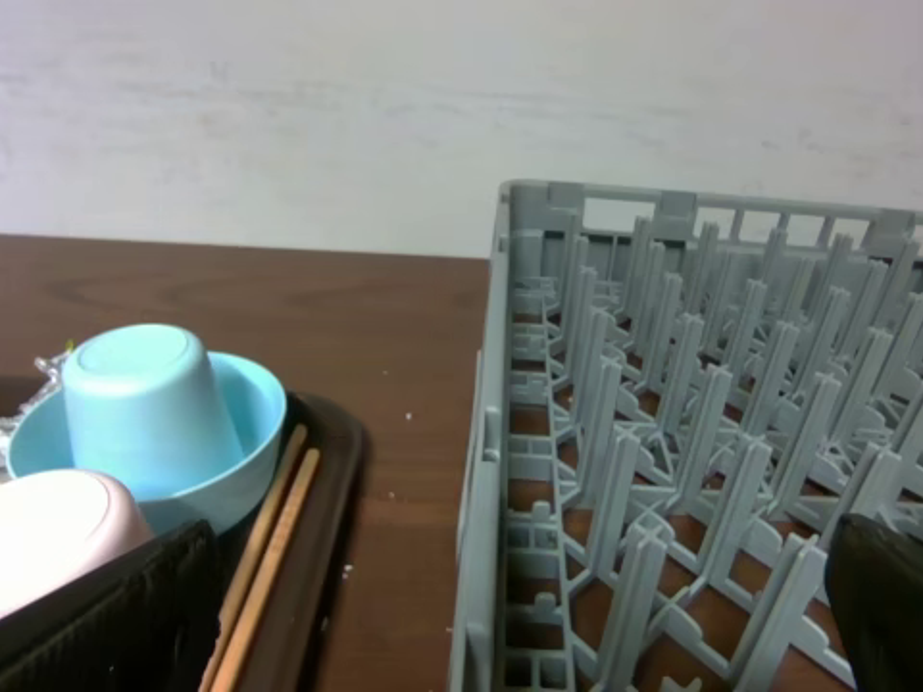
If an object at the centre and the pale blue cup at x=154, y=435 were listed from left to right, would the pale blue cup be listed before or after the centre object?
before
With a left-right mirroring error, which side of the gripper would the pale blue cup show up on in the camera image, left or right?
right
